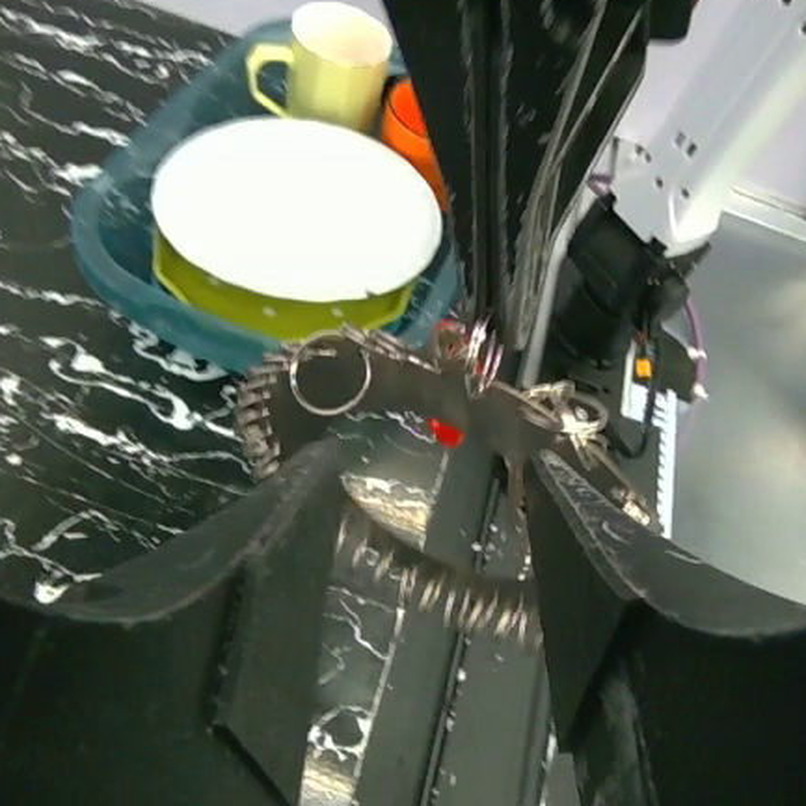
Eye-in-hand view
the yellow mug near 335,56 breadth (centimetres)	11
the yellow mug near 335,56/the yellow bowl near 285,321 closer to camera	yellow bowl
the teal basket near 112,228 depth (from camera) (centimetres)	48
